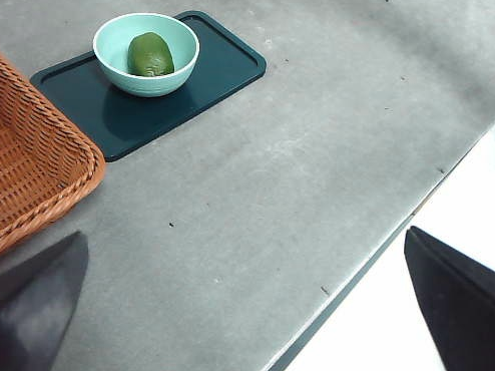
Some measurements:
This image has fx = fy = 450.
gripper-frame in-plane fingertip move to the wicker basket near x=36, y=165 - 21.5 cm left / 12.4 cm down.
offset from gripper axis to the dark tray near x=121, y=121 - 14.7 cm left / 10.3 cm down.
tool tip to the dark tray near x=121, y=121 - 43.1 cm.
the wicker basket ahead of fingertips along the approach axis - 31.6 cm.
